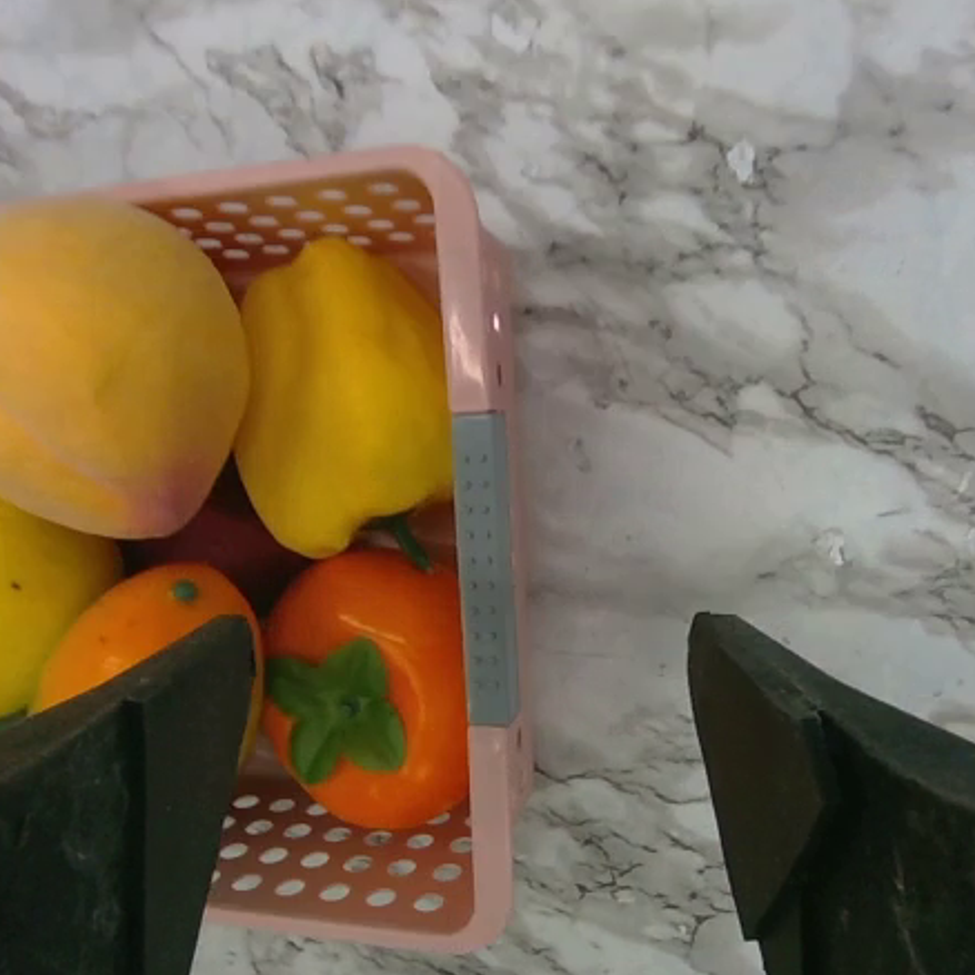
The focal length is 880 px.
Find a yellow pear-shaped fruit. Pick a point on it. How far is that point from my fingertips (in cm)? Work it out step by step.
Where the fingertips would meet: at (469, 628), depth ≈ 14.9 cm
Yellow pear-shaped fruit: at (348, 383), depth ≈ 23.5 cm
Ahead = object depth - fingertip depth = 23.5 - 14.9 = 8.6 cm
Right of the fingertips ≈ -3.6 cm
Down from the fingertips ≈ -5.5 cm
Distance = √(ahead² + right² + down²) = √(8.6² + (-3.6)² + (-5.5)²) = 10.8 cm
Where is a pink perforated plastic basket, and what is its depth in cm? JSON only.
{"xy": [481, 539], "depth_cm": 21.6}
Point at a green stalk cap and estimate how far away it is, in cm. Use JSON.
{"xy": [368, 684], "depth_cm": 25.5}
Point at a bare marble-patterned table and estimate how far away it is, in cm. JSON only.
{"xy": [907, 317], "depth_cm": 25.9}
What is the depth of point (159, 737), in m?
0.106
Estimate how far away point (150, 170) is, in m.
0.322
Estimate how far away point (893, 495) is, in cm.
26.7
